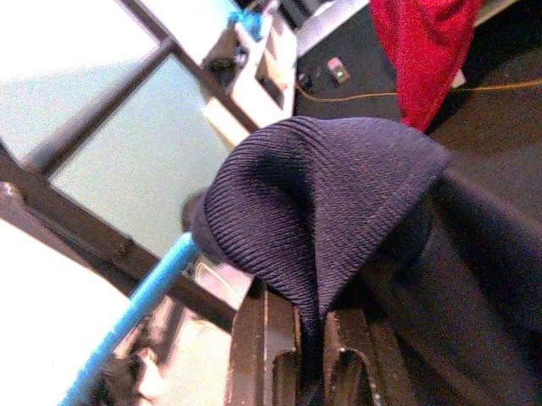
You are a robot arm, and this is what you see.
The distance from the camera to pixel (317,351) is 7.1 cm.
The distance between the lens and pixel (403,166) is 6.9 cm.
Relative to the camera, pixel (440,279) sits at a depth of 9.6 cm.
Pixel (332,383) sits 6.6 cm from the camera.
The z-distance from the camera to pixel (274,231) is 7.5 cm.
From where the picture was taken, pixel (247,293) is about 7.5 cm away.
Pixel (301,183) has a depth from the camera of 7.6 cm.
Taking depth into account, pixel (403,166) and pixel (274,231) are 3.0 cm apart.
